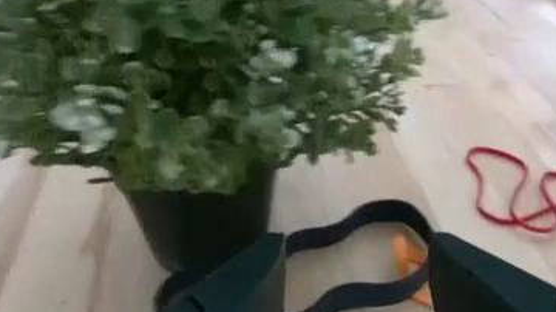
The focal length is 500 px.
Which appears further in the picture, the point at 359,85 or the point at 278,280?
the point at 359,85

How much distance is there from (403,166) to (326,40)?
0.196m

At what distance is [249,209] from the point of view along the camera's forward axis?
23.6 centimetres

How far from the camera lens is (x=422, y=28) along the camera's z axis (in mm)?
517

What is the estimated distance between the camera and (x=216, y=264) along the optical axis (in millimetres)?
256

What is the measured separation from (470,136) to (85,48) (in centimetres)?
28.8

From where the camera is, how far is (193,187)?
0.143 meters

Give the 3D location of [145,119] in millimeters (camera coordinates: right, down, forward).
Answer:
(-35, -10, 137)

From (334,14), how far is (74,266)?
0.646ft

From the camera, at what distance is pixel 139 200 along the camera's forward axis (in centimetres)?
22.7

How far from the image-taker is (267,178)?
234mm

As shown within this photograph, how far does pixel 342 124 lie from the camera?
16.7cm

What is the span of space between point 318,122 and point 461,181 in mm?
186

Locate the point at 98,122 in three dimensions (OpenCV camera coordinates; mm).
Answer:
(-46, -8, 131)

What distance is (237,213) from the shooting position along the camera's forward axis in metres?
0.233

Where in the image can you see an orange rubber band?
(410, 257)

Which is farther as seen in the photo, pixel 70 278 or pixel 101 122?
pixel 70 278

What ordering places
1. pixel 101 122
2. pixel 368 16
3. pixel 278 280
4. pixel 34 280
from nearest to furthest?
pixel 278 280
pixel 101 122
pixel 368 16
pixel 34 280
